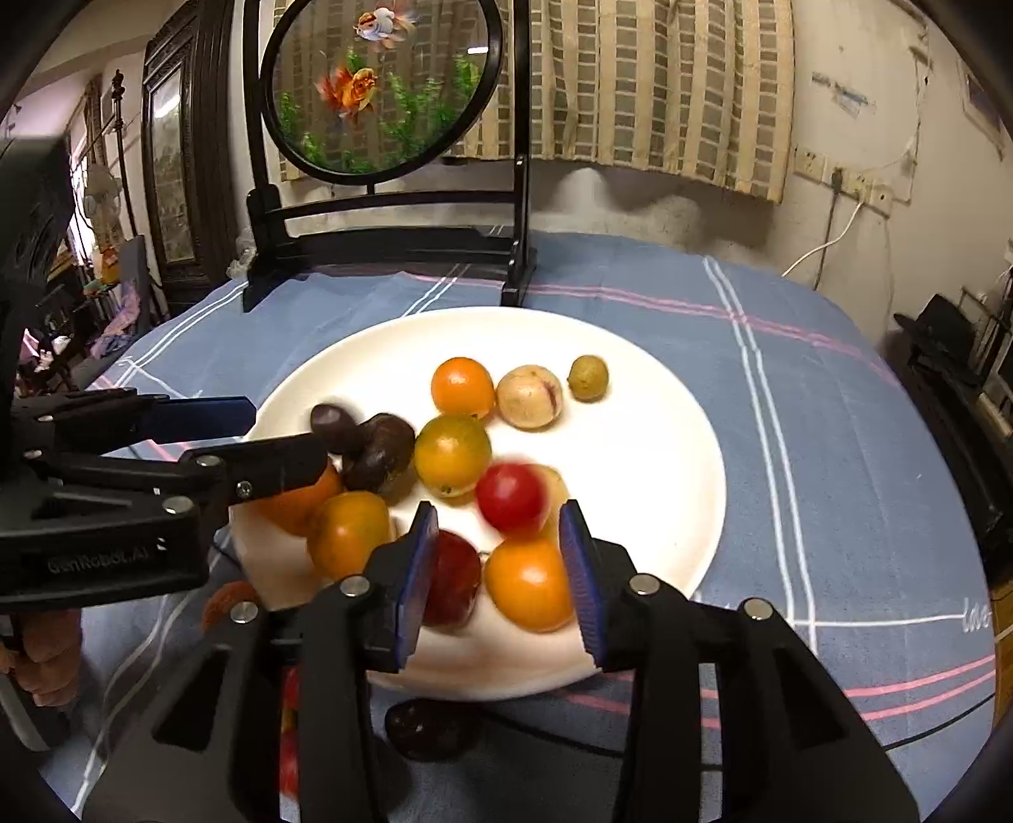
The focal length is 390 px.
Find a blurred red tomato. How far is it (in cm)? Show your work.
Position in the image: (511, 497)
Endpoints: (507, 461), (517, 533)
Span in pixels = sqrt((517 - 507)**2 + (533 - 461)**2) = 73 px
Actual span ~ 2.7 cm
Depth = focal length * actual span / span in pixels = 390 * 2.7 / 73 = 14.4 cm
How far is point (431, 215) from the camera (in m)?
1.012
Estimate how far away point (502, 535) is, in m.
0.144
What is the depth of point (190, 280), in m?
1.156
